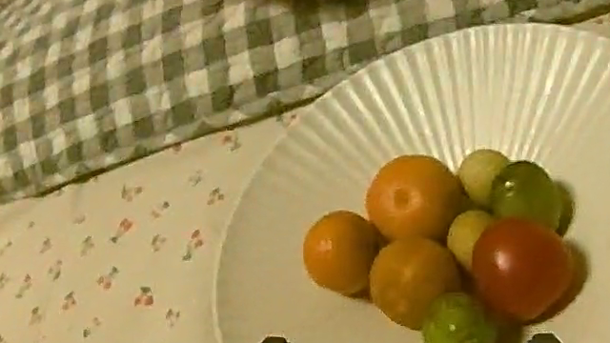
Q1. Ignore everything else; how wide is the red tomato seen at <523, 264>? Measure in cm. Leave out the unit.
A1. 3.8

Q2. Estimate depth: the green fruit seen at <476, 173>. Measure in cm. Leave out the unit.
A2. 30.6

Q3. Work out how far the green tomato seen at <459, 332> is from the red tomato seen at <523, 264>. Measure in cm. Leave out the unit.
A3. 3.5

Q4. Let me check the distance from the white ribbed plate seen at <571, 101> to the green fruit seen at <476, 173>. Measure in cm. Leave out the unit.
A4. 5.5

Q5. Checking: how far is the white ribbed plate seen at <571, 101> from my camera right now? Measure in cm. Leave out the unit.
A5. 31.2

